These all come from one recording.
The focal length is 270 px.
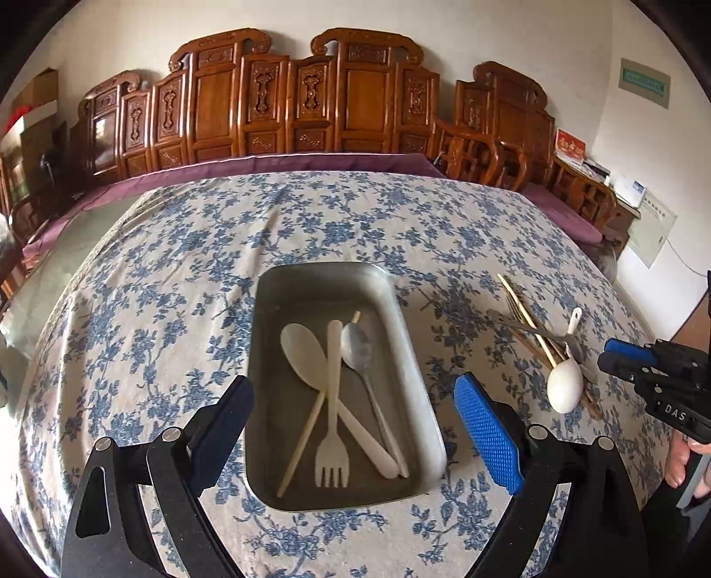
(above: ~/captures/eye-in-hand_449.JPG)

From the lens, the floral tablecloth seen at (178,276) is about 31 cm away.
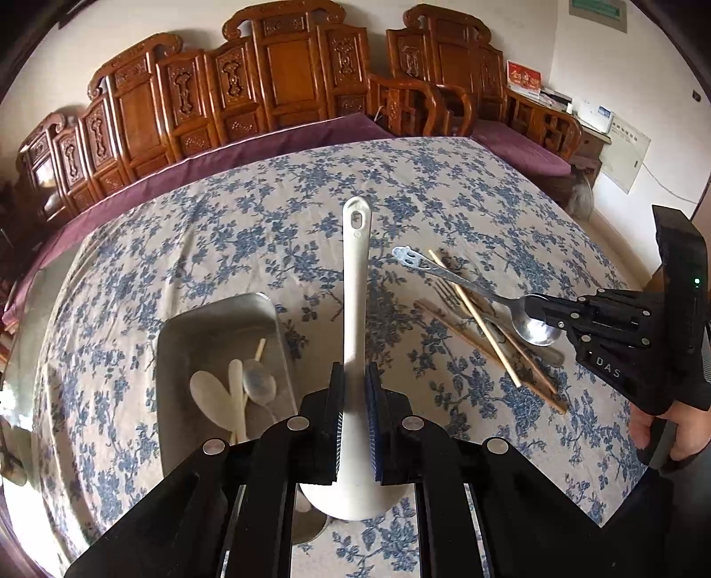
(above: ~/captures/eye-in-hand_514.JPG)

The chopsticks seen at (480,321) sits 26 cm from the camera.
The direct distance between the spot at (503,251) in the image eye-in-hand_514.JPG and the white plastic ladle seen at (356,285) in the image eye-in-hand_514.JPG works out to 31 cm.
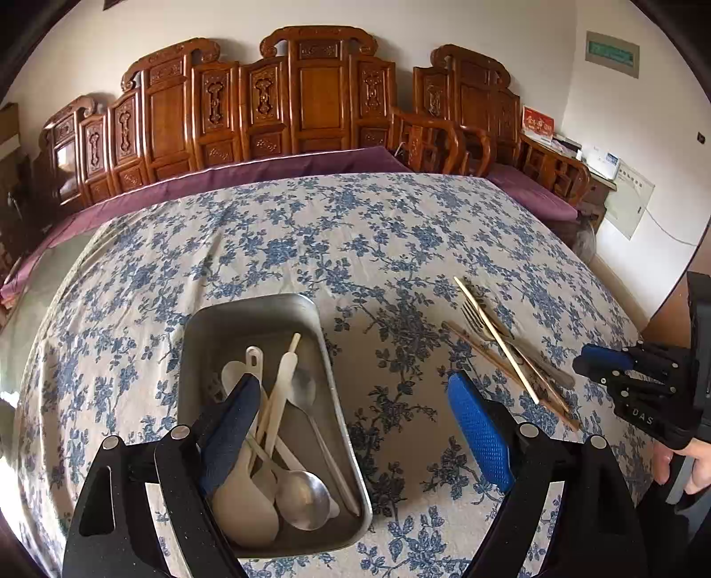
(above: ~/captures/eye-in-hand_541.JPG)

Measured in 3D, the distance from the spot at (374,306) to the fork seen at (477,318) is 13 cm.
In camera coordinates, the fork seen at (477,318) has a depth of 31 cm.
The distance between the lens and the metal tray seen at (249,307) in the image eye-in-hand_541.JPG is 24 cm.
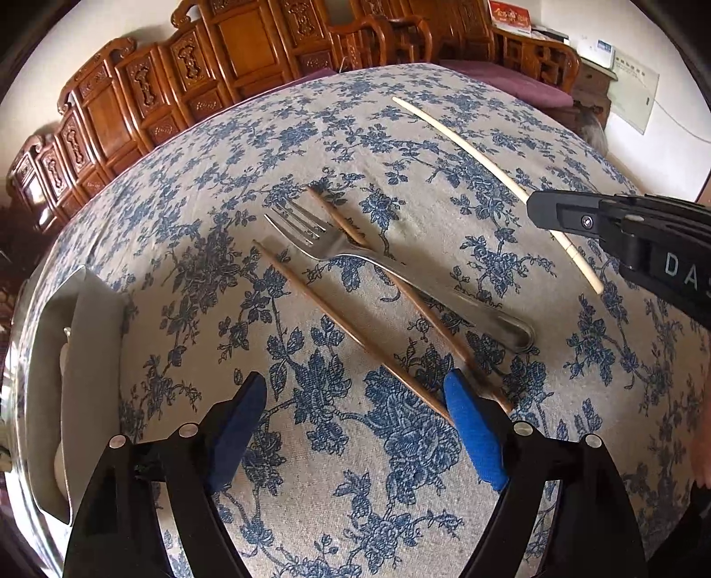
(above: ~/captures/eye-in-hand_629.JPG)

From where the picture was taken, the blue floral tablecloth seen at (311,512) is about 10 cm away.
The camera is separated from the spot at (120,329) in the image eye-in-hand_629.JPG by 17 cm.
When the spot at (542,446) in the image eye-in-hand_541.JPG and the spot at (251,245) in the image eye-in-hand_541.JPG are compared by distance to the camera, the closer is the spot at (542,446) in the image eye-in-hand_541.JPG.
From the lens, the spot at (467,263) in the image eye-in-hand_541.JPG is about 38 cm away.
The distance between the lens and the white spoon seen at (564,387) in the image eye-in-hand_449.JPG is 22 cm.
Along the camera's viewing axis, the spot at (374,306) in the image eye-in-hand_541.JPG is 31 cm out.
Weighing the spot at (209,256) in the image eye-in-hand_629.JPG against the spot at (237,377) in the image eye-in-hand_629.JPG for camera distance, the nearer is the spot at (237,377) in the image eye-in-hand_629.JPG.
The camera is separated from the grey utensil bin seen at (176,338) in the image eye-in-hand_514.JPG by 22 cm.
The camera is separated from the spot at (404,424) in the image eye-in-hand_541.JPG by 22 cm.
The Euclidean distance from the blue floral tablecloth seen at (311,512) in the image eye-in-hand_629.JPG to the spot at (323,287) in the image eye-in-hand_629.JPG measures 12 cm.
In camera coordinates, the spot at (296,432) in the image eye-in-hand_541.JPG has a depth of 21 cm.
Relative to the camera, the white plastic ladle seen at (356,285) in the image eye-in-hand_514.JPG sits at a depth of 12 cm.
